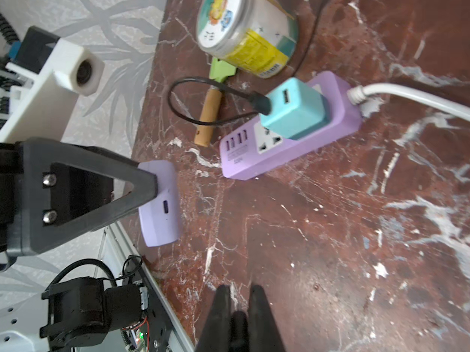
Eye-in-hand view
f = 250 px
Prompt: Is the teal charger narrow enough to fit between fingers that open to 30 mm?
Response: nope

Prompt: is the purple power strip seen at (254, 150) farther from the camera than the teal charger or closer? one word please
Response: farther

